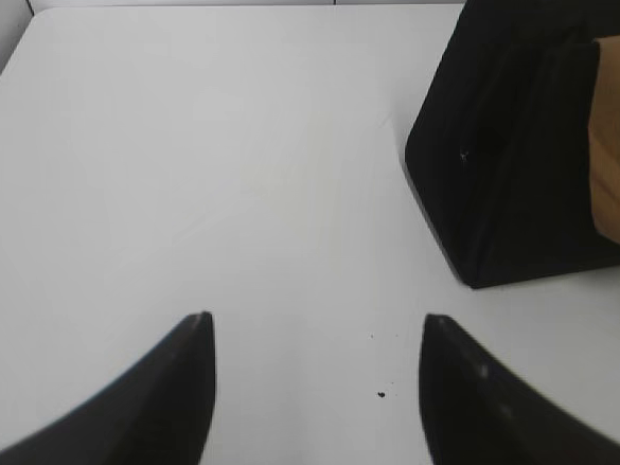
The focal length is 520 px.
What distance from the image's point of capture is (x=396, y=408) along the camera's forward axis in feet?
1.169

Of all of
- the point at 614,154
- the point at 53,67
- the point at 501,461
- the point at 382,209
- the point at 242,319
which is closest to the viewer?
the point at 501,461

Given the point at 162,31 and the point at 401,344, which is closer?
the point at 401,344

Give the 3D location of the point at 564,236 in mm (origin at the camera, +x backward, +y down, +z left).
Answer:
(-388, 3, -187)

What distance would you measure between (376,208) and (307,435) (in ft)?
0.671

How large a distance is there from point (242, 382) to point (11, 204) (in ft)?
0.889

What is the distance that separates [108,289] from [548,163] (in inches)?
13.07

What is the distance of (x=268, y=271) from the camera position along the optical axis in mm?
423

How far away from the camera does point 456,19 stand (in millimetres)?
659

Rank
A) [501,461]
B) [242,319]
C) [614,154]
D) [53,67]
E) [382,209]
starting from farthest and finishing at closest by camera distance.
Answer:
1. [53,67]
2. [382,209]
3. [242,319]
4. [614,154]
5. [501,461]

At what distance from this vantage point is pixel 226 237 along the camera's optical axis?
443mm

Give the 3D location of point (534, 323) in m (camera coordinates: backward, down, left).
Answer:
(-0.396, 0.068, -0.168)

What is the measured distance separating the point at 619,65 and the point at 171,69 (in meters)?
0.453

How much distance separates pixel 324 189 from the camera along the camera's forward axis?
18.85 inches

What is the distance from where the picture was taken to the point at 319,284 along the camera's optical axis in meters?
0.415

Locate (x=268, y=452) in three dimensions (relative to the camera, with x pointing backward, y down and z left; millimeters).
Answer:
(-337, 139, 26)

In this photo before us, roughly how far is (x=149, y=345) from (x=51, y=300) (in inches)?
3.55

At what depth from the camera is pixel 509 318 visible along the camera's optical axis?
39.9 centimetres

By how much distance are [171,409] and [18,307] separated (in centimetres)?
36.8

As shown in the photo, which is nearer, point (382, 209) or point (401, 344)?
point (401, 344)

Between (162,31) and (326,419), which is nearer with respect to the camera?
(326,419)

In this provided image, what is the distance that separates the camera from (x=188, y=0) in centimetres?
66.9

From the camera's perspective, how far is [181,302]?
404mm
